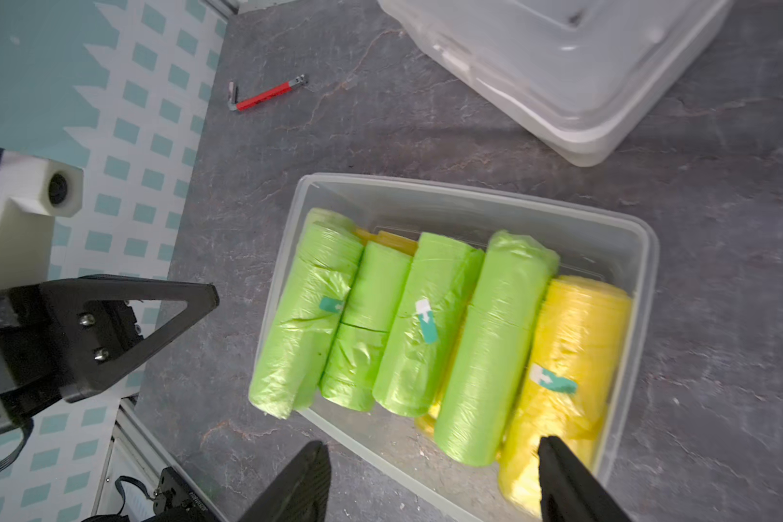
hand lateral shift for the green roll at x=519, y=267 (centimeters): 5.5 right
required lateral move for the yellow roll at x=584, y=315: right
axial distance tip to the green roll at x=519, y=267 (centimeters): 12.7
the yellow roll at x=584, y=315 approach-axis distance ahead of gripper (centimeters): 9.9
